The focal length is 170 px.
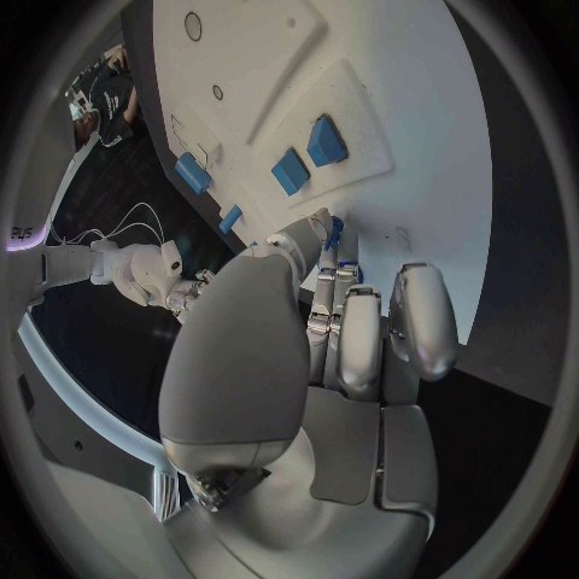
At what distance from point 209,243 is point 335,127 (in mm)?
1189

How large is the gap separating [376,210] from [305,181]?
0.185 feet

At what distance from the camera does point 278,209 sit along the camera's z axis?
0.610ft

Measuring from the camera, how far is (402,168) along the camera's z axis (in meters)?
0.069

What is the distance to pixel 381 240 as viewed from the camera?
0.386 ft

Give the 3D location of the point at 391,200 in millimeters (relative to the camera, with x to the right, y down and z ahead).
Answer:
(66, -47, 89)

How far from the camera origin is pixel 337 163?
87mm

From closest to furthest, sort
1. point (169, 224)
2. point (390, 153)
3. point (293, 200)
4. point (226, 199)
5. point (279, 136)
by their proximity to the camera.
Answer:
1. point (390, 153)
2. point (279, 136)
3. point (293, 200)
4. point (226, 199)
5. point (169, 224)

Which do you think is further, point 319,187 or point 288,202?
point 288,202

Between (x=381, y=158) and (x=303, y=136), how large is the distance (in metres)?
0.050

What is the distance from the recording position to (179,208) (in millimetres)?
902

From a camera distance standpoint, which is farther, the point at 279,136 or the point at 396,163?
the point at 279,136

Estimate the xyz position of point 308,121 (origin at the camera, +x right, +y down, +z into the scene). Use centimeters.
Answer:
(1.0, -8.0, 7.6)

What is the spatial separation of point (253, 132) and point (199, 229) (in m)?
1.120

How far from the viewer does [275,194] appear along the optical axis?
16.4 centimetres

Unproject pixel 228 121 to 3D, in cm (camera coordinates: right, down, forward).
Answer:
(-5.6, -12.1, 10.9)

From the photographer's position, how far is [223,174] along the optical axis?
0.201 m

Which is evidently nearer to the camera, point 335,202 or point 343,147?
point 343,147

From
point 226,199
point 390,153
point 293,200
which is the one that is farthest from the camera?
point 226,199

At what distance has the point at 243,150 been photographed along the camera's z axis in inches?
5.52

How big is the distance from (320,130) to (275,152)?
55 mm

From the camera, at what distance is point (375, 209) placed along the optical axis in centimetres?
10.2

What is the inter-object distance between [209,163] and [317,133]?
0.537 feet
